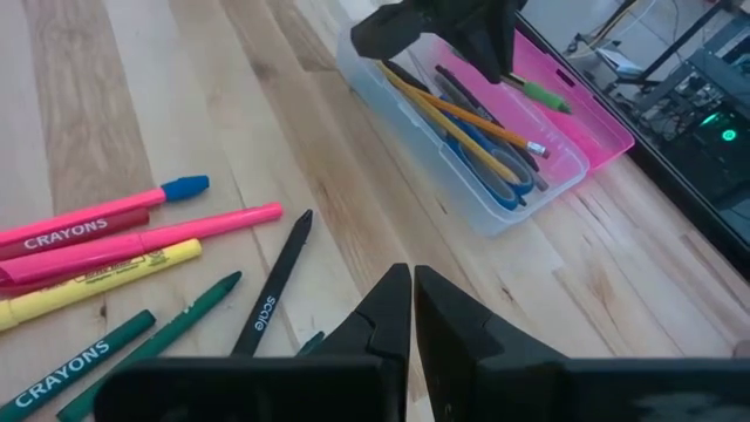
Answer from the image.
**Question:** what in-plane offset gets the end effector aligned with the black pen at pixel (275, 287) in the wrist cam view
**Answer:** 6.3 cm left / 5.0 cm down

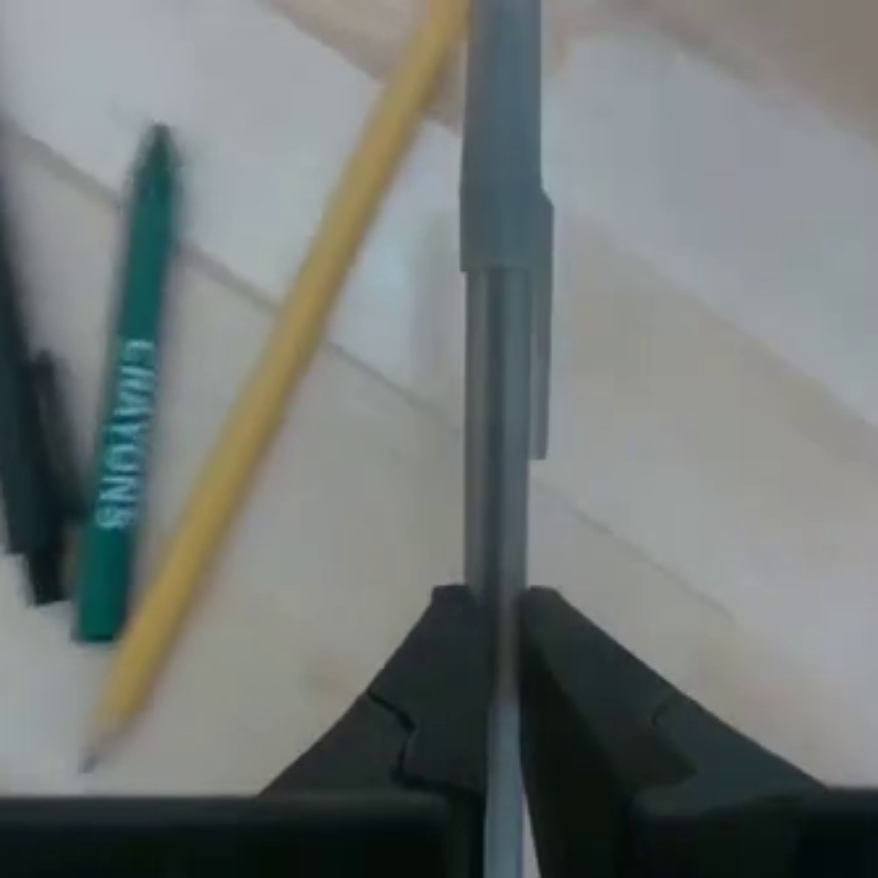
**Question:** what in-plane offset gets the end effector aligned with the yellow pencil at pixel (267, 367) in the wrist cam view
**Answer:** 3.5 cm left / 2.2 cm up

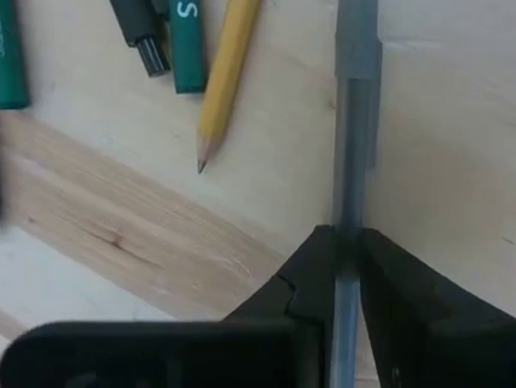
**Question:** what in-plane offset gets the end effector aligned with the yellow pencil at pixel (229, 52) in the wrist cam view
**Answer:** 3.0 cm left / 5.0 cm up

